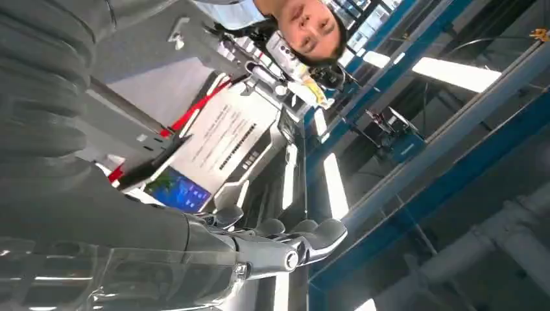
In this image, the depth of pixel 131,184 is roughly 1.30 m.
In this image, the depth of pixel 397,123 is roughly 2.14 m.
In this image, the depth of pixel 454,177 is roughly 1.99 m.
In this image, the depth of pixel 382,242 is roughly 2.27 m.
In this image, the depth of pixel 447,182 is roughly 2.01 m.
